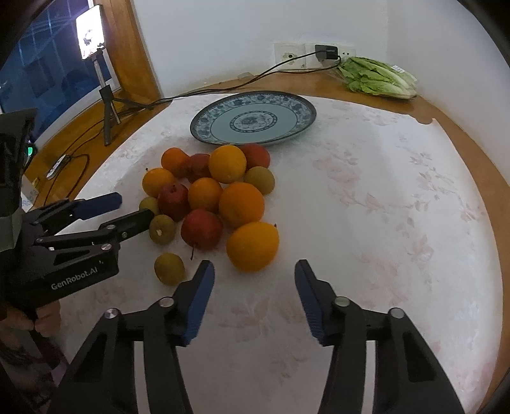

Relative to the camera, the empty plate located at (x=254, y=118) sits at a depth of 26 centimetres.
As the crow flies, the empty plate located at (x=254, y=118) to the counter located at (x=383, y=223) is 22 centimetres.
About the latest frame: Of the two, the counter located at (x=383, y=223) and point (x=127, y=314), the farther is the counter located at (x=383, y=223).
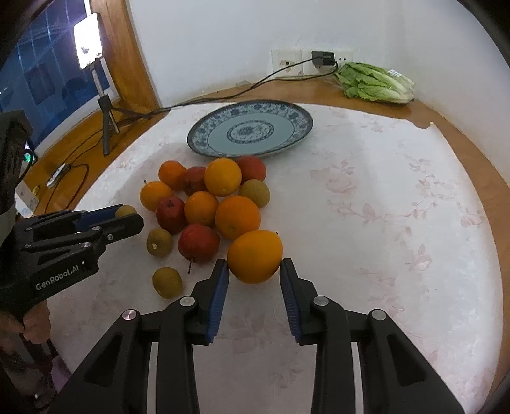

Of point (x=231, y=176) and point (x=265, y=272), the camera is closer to point (x=265, y=272).
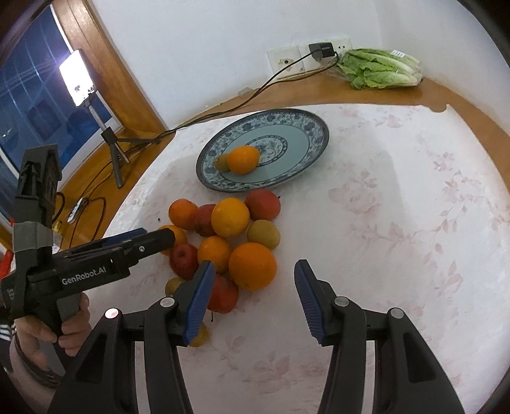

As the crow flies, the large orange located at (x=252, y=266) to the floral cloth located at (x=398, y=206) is 14 centimetres.
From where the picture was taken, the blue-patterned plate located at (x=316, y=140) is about 22 centimetres away.
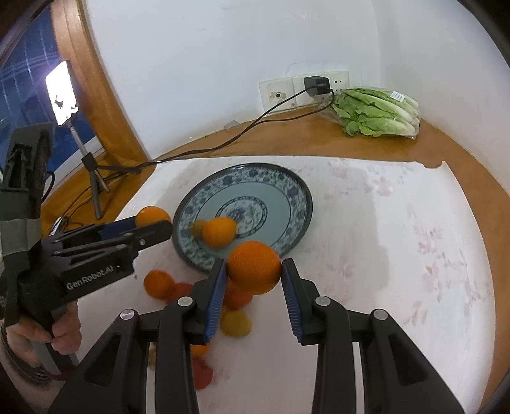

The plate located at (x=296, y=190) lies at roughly 24 centimetres from the camera.
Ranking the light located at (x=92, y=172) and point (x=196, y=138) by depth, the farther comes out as point (x=196, y=138).
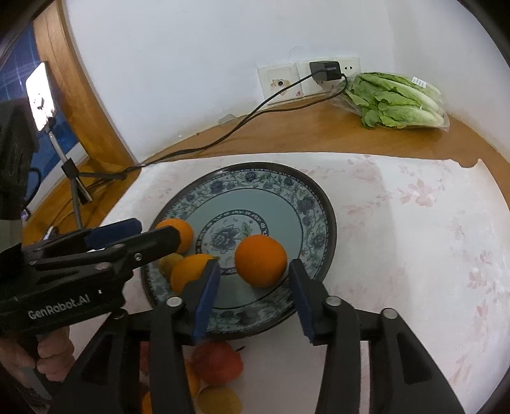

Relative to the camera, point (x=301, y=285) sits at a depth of 9 centimetres.
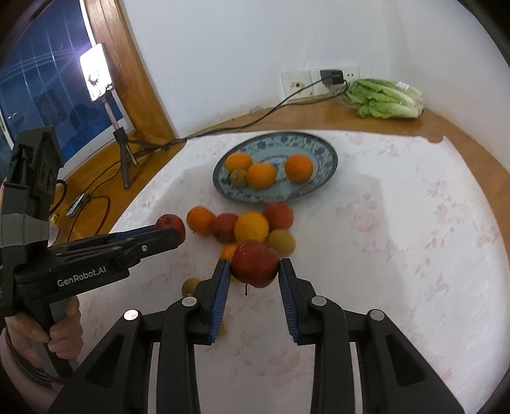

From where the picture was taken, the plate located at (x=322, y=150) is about 27 centimetres away.
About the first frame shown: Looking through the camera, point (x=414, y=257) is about 12 centimetres away.
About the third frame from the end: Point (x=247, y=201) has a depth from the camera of 26 centimetres.
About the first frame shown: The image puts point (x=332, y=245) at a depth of 14 centimetres.
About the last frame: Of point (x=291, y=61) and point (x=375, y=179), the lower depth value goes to point (x=375, y=179).
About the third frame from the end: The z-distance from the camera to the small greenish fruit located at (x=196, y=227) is 22 centimetres.
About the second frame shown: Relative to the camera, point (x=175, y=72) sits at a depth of 39 centimetres.
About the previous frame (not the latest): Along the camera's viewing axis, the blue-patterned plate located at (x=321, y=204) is 15 centimetres out.
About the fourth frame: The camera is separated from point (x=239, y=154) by 36 centimetres.
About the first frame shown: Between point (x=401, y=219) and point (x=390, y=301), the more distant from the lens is point (x=401, y=219).
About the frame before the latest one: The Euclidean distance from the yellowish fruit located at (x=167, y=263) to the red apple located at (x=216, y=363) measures 9 centimetres.
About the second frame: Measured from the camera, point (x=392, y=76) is 30 centimetres away.
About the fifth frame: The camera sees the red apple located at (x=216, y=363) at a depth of 9 centimetres.
